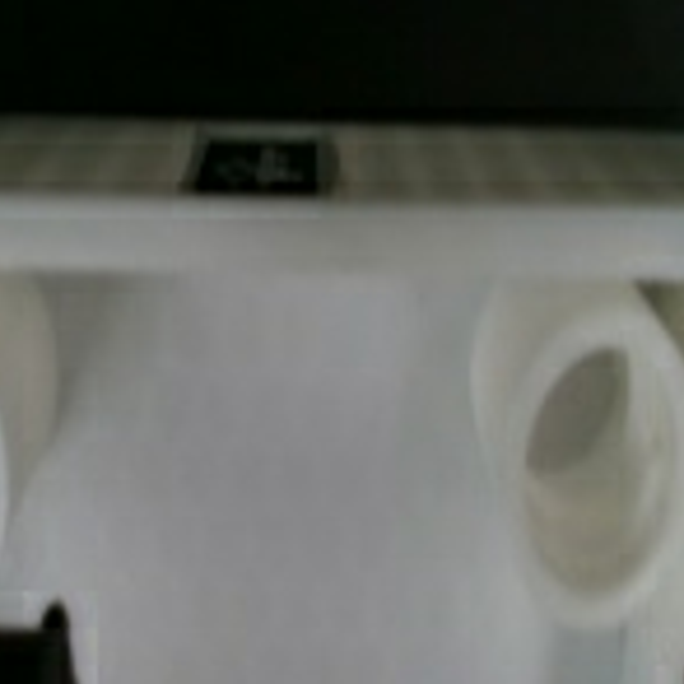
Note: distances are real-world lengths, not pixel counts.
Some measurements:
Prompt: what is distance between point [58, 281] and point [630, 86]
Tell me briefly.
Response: distance from point [58, 281] to point [630, 86] is roughly 0.112 meters

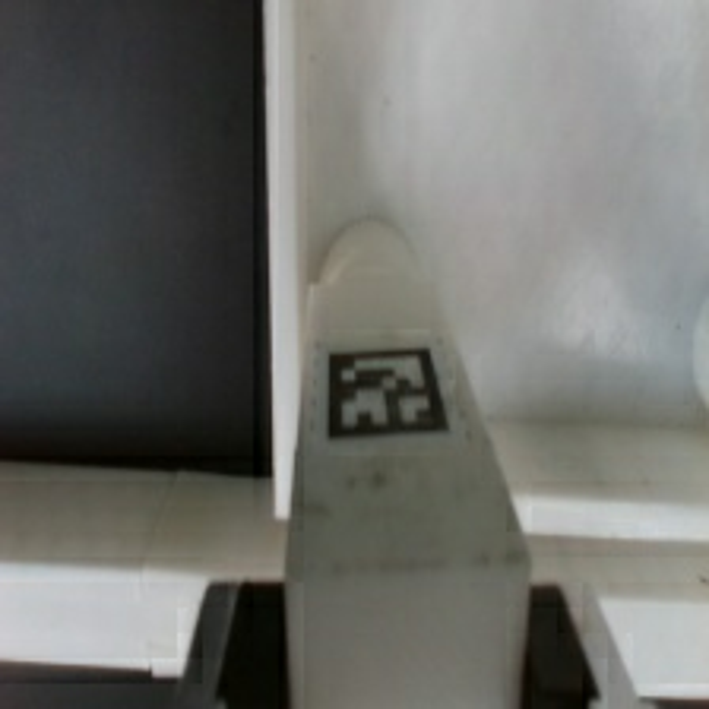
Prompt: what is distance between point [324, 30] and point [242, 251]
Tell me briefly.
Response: distance from point [324, 30] to point [242, 251] is roughly 0.043 meters

